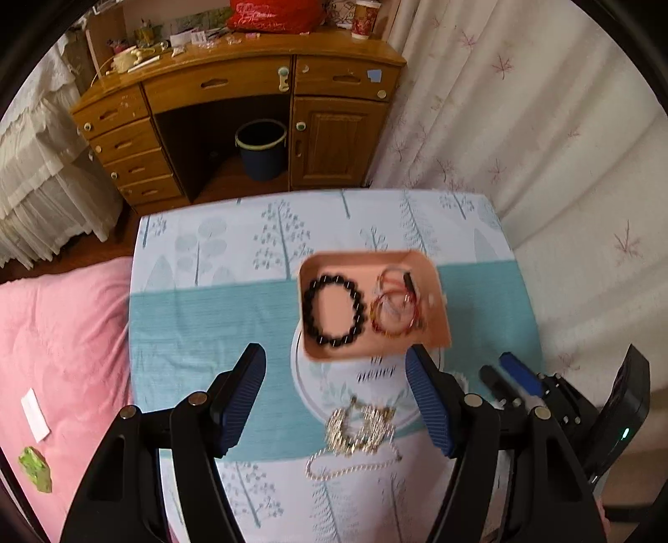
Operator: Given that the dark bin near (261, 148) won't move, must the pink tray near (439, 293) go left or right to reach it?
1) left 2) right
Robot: 1)
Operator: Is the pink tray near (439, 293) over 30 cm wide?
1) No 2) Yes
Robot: 1)
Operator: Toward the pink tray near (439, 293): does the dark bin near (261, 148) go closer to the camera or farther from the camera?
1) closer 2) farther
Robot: 1)
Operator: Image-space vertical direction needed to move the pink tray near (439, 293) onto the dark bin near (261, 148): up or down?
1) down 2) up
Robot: 2)
